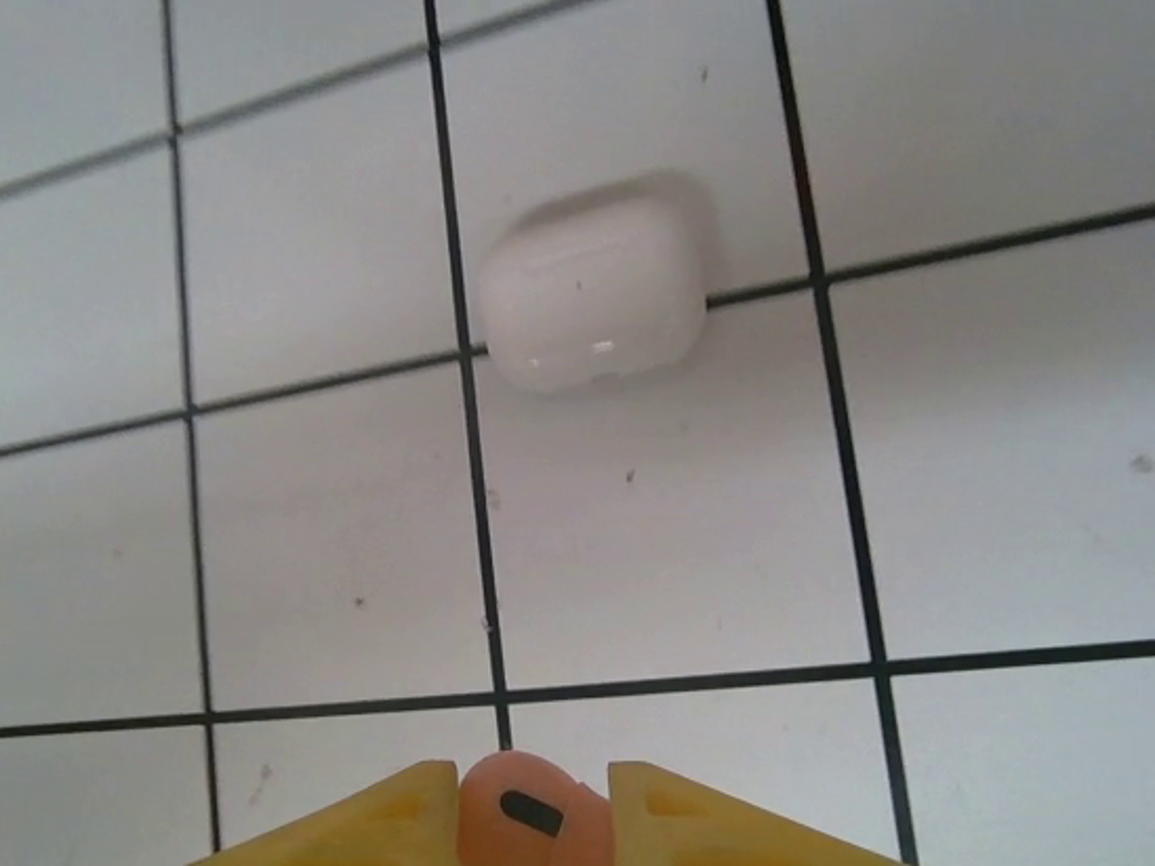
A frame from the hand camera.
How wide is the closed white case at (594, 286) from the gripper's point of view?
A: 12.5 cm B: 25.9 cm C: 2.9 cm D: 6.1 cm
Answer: D: 6.1 cm
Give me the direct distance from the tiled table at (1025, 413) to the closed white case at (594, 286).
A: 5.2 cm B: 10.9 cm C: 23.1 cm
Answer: B: 10.9 cm
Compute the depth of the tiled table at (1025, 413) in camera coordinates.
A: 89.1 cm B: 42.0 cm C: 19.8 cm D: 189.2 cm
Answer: C: 19.8 cm
